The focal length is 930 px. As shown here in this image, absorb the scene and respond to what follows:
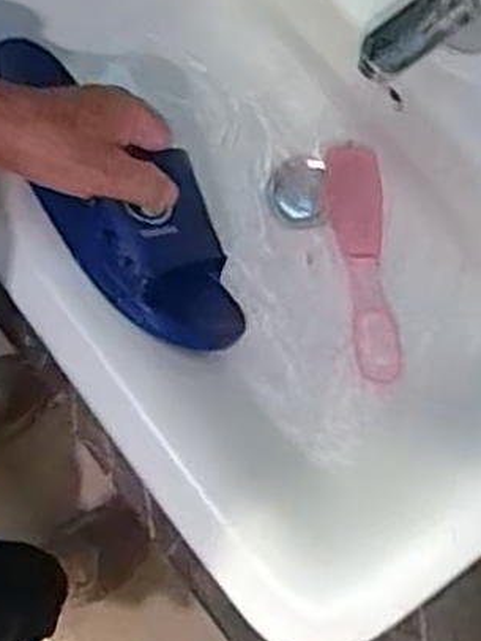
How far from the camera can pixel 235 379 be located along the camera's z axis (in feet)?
2.192

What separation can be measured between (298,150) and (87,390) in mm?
266

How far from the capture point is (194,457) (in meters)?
0.632

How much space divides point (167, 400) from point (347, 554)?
0.526ft

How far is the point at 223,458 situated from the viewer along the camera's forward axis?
634mm

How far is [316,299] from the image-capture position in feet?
2.279

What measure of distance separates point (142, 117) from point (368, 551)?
1.008 feet

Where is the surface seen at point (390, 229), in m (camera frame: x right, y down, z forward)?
(0.113, -0.069, 0.713)

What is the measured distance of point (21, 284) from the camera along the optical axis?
59.4 centimetres

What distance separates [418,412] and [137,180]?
254 mm

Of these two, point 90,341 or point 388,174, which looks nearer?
point 90,341

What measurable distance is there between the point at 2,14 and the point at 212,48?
162mm

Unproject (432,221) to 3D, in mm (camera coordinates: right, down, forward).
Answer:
(142, -73, 698)

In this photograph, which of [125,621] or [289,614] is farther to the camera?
[125,621]

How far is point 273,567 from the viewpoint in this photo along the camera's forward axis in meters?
0.591

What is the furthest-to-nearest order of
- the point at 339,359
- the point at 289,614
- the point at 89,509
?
the point at 89,509 > the point at 339,359 > the point at 289,614

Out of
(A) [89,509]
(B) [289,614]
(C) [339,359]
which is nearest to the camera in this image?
(B) [289,614]

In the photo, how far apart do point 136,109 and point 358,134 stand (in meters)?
0.218

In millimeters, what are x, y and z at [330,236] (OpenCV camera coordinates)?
(68, -65, 712)

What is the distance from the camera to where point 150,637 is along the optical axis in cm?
130.9

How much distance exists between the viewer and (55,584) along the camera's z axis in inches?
45.66

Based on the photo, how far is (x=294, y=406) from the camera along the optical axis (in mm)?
659

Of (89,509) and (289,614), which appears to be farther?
(89,509)
